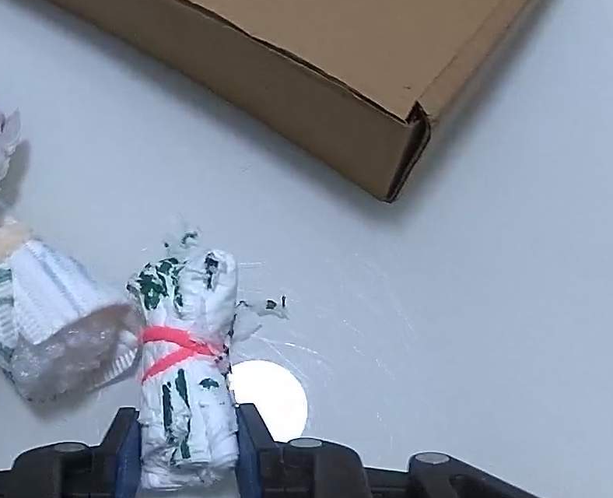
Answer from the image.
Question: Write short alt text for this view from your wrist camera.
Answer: A robot gripper at a banded white and green roll on a pale surface, near a cardboard box.

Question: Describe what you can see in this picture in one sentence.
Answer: My dark gripper fingers are on either side of a white and green rolled bundle tied with a pinkish-red band, with another whitish bundle to the left and a brown cardboard box beyond, all on a pale surface.

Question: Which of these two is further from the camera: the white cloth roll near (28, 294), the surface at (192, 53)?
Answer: The surface at (192, 53)

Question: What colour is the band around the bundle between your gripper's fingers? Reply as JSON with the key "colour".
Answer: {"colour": "pinkish red"}

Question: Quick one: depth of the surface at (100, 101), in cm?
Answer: 21.0 cm

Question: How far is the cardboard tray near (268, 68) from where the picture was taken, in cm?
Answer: 17.8 cm

